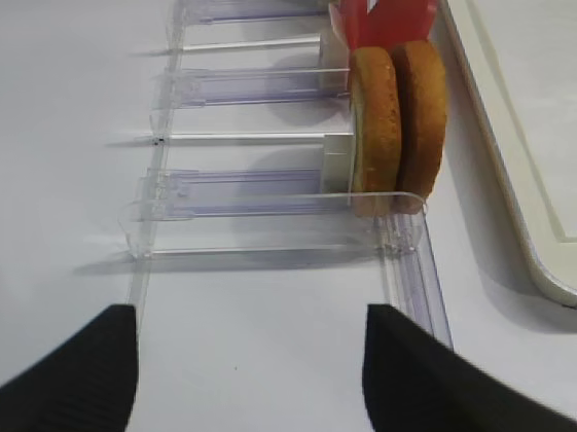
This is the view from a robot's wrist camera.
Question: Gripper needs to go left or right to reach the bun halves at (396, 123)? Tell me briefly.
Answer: Looks like right.

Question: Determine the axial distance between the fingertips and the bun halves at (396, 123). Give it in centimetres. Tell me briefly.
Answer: Roughly 15.7 cm.

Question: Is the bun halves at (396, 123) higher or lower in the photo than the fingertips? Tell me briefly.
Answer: In the photo, the bun halves at (396, 123) appears higher than the fingertips.

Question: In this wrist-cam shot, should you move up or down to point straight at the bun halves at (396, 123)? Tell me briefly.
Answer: Up, in its own frame.

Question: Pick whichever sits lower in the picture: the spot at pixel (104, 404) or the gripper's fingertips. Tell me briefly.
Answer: The spot at pixel (104, 404) is lower in the picture.

